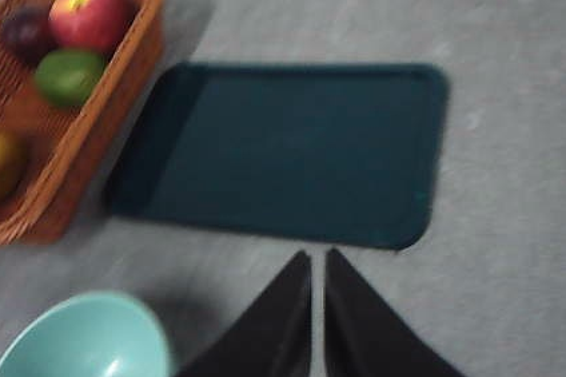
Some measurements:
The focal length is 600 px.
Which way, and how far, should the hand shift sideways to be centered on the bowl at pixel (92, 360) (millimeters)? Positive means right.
-147

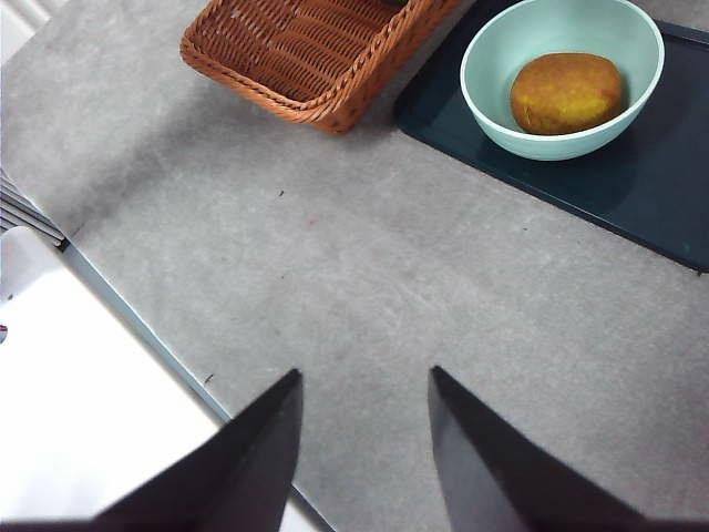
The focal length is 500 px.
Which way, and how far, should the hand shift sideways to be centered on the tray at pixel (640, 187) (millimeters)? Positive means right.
+178

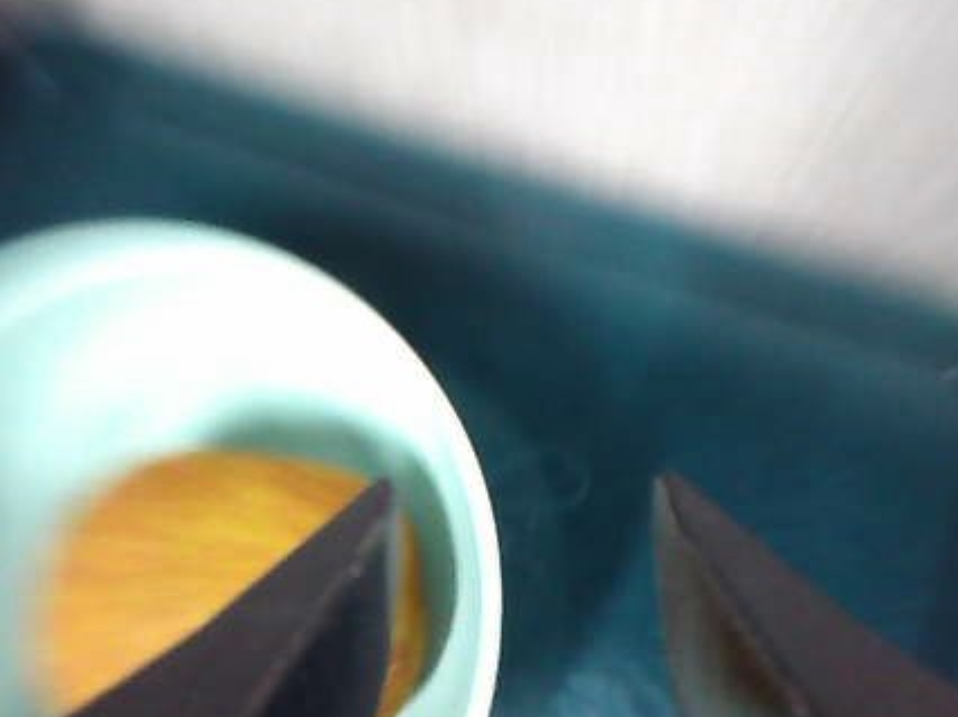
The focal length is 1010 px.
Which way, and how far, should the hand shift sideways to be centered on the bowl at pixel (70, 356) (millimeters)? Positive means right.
-85

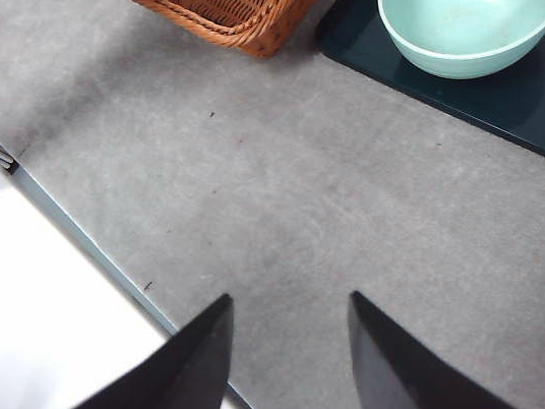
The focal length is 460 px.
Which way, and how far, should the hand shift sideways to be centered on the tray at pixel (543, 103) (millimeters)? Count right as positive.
+176

